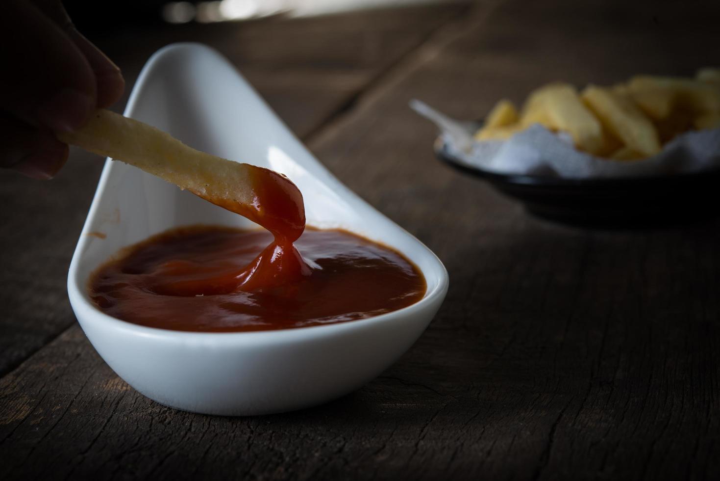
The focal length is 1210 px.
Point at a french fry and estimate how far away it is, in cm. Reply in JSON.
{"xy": [187, 167], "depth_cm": 23.1}
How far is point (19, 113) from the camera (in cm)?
20.3
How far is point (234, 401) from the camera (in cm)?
22.0
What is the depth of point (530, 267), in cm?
31.6
